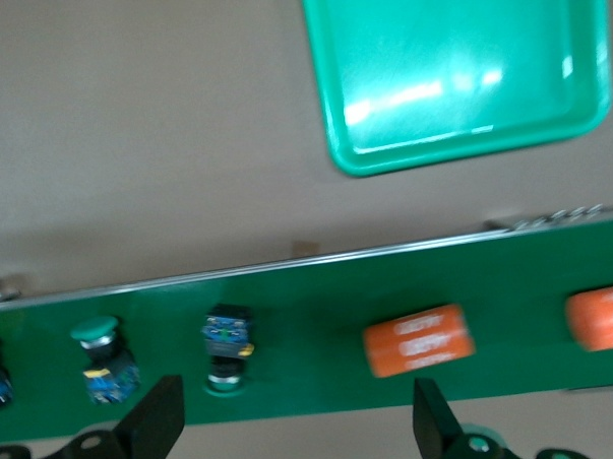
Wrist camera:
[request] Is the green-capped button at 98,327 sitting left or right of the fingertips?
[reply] Left.
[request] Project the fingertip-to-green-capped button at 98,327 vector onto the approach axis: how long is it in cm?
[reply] 19.4 cm.
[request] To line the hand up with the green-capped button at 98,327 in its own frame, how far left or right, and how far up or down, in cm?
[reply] Left by 19.9 cm; down by 3.8 cm.
